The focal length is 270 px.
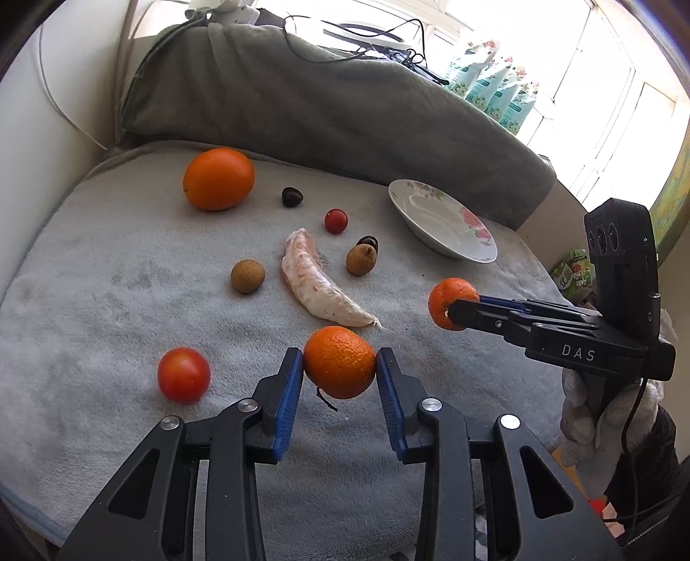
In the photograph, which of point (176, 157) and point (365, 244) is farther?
point (176, 157)

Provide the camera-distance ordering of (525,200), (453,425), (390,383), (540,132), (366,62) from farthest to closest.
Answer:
1. (540,132)
2. (525,200)
3. (366,62)
4. (390,383)
5. (453,425)

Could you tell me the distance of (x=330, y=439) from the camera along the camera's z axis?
138mm

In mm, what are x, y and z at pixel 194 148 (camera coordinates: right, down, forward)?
(-212, -201, 305)

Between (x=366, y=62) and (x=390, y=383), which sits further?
(x=366, y=62)

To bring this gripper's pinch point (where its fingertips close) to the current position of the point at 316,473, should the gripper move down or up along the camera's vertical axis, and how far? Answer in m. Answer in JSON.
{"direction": "down", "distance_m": 0.069}

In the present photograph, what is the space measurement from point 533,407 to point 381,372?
0.226 meters

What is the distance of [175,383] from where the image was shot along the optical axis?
11.1 centimetres

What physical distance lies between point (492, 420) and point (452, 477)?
182mm

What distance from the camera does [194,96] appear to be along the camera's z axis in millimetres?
249

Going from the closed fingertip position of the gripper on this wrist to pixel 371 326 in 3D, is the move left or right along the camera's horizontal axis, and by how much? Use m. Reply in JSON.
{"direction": "right", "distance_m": 0.025}

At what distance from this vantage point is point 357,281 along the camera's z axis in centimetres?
23.9

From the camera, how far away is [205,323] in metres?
0.161

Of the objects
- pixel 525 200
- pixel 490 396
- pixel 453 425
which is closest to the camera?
pixel 453 425

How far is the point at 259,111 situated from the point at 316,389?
1.101 ft

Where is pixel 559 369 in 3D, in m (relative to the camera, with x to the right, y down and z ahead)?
(0.295, 0.111, 0.253)

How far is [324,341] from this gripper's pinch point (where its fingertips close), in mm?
23

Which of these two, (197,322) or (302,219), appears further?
(302,219)

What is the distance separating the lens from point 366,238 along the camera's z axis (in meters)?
0.256

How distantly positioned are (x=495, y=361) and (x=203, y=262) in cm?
28.3

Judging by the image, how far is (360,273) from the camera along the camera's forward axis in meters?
0.238

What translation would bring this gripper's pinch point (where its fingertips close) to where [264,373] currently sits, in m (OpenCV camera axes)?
(-0.047, 0.019, 0.024)

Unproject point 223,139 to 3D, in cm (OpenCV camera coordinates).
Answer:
(-16.9, -21.2, 31.4)

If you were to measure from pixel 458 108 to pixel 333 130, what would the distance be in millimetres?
201

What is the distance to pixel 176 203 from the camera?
0.228 m

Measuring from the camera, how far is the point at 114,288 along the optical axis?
0.146m

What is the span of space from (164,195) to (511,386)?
0.413 metres
